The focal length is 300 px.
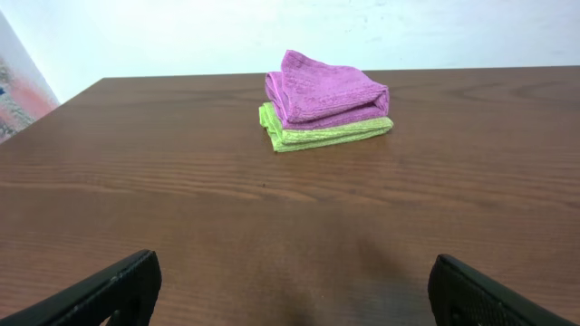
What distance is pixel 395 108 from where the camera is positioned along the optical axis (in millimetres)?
453

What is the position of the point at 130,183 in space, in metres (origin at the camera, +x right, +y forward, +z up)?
(-0.204, 0.367, -0.025)

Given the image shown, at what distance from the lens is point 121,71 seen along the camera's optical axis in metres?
0.682

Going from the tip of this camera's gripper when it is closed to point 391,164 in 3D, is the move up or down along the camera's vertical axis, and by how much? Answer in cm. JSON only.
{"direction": "up", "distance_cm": 3.3}

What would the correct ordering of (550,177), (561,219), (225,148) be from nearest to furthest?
(561,219) → (550,177) → (225,148)

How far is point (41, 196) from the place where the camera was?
1.193ft

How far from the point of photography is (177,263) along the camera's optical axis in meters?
0.270

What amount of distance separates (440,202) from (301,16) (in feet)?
1.415

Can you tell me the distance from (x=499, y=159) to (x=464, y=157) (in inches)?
1.48

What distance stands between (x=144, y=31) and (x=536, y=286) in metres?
0.737

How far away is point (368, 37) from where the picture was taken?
1.846ft

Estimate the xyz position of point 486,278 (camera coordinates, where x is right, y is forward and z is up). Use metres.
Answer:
(0.050, 0.076, -0.030)

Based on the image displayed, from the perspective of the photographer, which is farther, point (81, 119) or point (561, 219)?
point (81, 119)

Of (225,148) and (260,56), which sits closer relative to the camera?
(225,148)

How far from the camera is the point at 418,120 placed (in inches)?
16.54

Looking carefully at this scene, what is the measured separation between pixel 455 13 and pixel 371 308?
531 mm

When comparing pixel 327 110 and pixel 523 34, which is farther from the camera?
pixel 523 34

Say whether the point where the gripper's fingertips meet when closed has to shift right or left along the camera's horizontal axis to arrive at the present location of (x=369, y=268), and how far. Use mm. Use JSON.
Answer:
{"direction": "right", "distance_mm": 66}

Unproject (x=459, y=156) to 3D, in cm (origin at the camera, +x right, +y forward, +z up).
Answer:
(20.0, 35.2, 0.9)

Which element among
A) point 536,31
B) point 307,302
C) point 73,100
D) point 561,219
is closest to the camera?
point 307,302

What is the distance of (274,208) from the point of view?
12.30 inches

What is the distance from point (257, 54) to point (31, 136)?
0.428 m

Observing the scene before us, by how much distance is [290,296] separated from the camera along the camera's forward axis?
0.777ft

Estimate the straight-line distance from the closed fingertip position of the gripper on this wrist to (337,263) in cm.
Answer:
17.5

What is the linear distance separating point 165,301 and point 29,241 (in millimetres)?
186

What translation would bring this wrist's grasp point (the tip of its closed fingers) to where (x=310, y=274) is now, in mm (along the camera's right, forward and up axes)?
(16, 155, -61)

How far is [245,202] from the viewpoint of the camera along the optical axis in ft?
1.061
